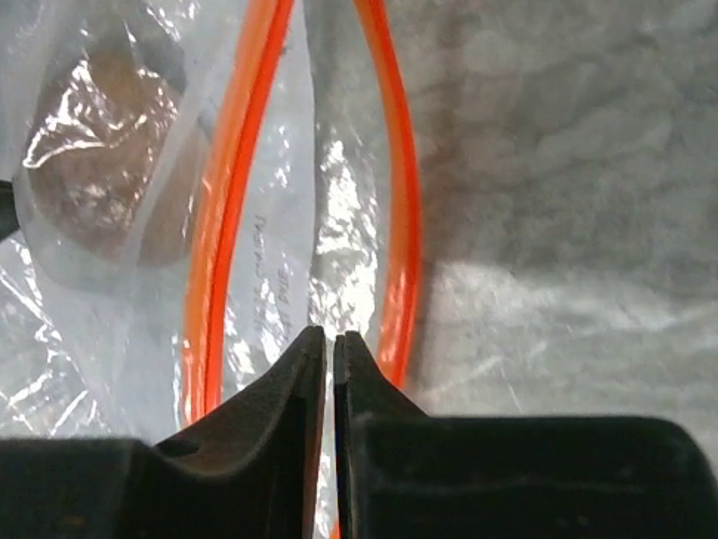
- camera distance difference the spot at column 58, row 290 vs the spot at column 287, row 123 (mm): 83
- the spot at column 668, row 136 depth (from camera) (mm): 130
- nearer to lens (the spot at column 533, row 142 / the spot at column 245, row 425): spot at column 245, row 425
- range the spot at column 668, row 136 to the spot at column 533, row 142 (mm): 30
